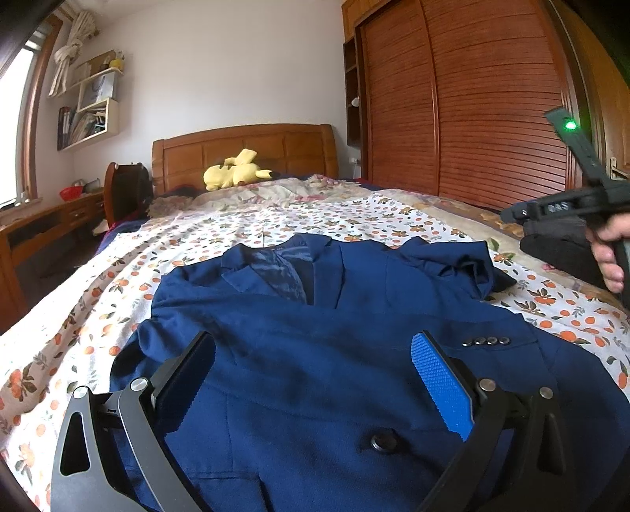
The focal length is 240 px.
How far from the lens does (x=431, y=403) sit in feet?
0.484

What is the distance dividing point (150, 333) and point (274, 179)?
146.8cm

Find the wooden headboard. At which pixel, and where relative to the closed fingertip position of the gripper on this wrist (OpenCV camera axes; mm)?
(244, 145), offset (-523, -942, 1500)

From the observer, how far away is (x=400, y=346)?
0.218m

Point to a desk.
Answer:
(39, 228)

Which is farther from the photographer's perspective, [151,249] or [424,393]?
[151,249]

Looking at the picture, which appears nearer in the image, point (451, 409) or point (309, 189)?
point (451, 409)

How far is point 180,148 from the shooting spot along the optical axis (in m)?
1.485

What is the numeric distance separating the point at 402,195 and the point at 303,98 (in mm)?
1450

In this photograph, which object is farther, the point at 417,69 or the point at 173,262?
the point at 417,69

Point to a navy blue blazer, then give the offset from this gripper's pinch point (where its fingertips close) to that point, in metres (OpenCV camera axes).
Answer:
(315, 338), offset (0.002, 0.041, 0.110)

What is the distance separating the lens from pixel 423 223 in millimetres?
664

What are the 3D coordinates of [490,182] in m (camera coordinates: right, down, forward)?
(0.713, -0.331, 0.740)

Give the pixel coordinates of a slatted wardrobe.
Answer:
[472,98]

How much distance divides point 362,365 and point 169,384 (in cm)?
16.1

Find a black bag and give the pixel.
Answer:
[558, 248]

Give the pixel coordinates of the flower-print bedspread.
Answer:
(354, 212)

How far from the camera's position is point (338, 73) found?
168.2cm

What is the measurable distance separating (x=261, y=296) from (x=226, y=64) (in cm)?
207.4

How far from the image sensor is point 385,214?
0.812m

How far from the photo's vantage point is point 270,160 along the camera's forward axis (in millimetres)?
1709

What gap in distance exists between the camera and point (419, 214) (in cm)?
71.8

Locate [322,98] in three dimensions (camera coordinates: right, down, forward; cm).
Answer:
(7.6, -145.1, 174.9)
